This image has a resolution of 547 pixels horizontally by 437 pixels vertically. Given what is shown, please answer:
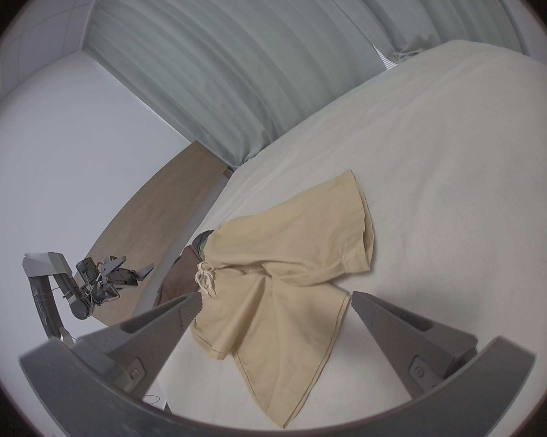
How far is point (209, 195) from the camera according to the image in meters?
1.252

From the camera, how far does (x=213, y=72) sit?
82.3 centimetres

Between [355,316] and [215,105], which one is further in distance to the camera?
[215,105]

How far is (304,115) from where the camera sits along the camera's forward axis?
978mm

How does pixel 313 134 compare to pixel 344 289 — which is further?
pixel 313 134

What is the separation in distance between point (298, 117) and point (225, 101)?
558mm

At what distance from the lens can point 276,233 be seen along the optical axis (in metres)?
0.276

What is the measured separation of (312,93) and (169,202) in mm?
1194

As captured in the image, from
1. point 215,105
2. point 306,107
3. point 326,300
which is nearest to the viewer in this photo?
point 326,300

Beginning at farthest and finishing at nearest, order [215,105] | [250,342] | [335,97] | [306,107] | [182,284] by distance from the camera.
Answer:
[215,105] > [306,107] > [335,97] > [182,284] > [250,342]

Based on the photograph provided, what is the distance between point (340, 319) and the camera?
15.1cm

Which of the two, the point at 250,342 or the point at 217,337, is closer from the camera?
the point at 250,342

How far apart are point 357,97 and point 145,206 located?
52.62 inches

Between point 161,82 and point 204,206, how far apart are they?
3.671 feet

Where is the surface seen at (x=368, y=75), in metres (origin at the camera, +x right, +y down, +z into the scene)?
(0.558, -0.837, 0.651)

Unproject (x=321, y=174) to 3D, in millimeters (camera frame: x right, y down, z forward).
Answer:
(115, -106, 373)

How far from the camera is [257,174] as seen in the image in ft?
2.644

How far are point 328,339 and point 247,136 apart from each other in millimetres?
1340

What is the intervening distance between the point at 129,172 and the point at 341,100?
1.449 m

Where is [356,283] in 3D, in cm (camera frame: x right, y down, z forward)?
(9.7, 7.7, 16.8)

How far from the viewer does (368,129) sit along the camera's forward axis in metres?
0.342

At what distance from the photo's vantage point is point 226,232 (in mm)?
451

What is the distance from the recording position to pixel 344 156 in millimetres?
349
